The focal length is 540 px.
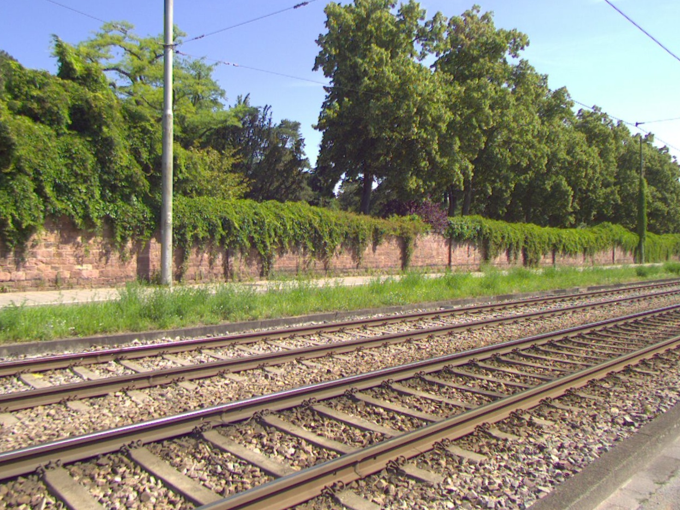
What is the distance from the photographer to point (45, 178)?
1260cm

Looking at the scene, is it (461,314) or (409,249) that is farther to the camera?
(409,249)

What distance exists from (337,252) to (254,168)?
384 inches

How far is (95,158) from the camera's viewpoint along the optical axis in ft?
44.5

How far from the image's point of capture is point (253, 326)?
32.1 feet

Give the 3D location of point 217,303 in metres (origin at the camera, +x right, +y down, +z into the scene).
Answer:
(-2.25, 0.87, 9.76)

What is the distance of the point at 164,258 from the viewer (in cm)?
1563

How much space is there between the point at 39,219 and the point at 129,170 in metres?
2.97

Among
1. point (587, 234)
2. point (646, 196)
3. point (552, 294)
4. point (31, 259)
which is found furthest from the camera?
point (646, 196)

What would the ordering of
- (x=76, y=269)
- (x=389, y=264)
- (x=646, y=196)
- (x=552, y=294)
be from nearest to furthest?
1. (x=76, y=269)
2. (x=552, y=294)
3. (x=389, y=264)
4. (x=646, y=196)

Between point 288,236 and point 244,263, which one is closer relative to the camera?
point 244,263

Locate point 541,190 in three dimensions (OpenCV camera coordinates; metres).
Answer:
(16.43, -5.11, 47.44)

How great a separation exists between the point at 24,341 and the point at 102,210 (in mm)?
7599

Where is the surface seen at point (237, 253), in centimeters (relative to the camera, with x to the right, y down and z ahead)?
(-345, -6, 1793)

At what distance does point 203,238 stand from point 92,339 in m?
9.43

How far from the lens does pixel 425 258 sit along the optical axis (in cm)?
2726

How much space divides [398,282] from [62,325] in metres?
9.93

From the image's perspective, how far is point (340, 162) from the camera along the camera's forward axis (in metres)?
29.3

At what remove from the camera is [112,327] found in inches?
311

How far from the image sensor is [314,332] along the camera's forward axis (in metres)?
9.59

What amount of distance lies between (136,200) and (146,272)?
2.03m

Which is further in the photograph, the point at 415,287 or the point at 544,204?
the point at 544,204

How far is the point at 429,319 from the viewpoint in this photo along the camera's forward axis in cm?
1203
